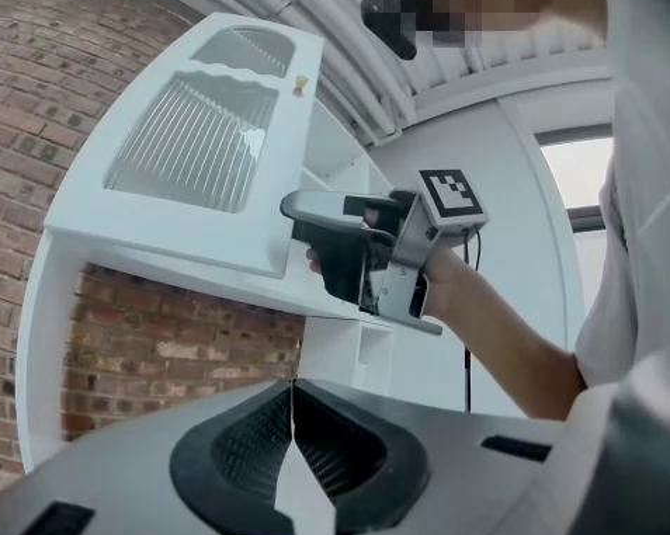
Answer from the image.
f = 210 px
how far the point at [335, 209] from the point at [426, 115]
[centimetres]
170.3 centimetres

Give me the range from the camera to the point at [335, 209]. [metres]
0.195 metres

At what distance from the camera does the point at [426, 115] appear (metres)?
1.355 metres

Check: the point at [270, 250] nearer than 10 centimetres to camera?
No

